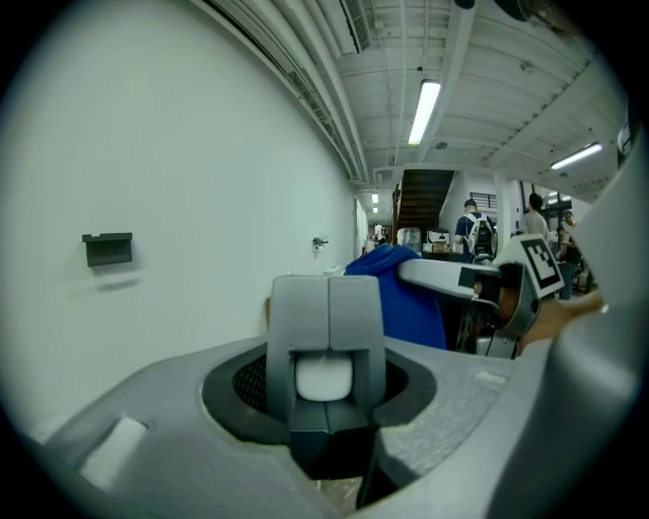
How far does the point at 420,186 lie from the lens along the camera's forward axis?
10.505 ft

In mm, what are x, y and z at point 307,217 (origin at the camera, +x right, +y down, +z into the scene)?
(-120, -428, 1654)

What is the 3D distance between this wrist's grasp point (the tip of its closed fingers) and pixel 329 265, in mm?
2241

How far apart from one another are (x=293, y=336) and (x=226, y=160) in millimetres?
1001

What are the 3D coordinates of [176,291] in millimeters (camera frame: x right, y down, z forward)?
(-616, 154, 517)

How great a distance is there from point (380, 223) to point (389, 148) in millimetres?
2582

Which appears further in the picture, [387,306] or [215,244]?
[215,244]

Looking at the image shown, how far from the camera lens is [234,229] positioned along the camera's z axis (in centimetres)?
81.4

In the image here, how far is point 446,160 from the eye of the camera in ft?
7.941

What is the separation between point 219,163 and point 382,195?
14.359 feet

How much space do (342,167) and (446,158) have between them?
231.6 centimetres

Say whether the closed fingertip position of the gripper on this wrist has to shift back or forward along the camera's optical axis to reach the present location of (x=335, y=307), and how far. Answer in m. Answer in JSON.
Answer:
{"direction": "back", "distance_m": 0.038}

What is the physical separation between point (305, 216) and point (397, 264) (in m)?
1.541

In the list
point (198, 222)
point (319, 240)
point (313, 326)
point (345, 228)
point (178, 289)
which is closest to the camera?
point (313, 326)

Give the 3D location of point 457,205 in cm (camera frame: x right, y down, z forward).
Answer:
(323.8, -118.7, 274.5)

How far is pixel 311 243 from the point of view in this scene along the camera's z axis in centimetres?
177.4

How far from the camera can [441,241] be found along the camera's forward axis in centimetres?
321.6

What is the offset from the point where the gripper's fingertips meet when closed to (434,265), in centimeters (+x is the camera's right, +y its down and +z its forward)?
(10.2, -4.5, 1.5)

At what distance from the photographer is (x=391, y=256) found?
0.150 metres

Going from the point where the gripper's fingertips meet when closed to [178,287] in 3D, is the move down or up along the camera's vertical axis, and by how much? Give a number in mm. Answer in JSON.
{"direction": "down", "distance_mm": 84}

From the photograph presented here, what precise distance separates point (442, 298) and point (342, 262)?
3.009m

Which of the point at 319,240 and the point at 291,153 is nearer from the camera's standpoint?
the point at 291,153

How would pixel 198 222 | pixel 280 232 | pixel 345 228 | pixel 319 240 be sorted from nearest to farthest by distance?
pixel 198 222
pixel 280 232
pixel 319 240
pixel 345 228

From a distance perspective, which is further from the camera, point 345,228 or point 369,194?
point 369,194

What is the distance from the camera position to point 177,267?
0.525 meters

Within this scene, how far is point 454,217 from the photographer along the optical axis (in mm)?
2917

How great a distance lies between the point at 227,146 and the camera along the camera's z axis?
2.273 feet
